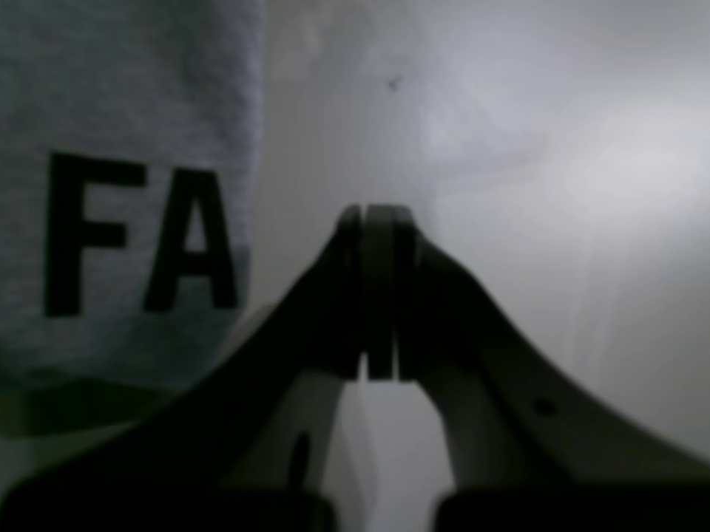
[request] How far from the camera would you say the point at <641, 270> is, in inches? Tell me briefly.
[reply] I'd say 6.9 in.
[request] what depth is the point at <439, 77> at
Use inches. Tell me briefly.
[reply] Close to 6.2 in.
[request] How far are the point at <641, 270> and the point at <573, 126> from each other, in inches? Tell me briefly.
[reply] Estimated: 2.8 in.
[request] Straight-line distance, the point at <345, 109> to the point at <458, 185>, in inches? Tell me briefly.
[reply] About 2.0 in, straight-line.
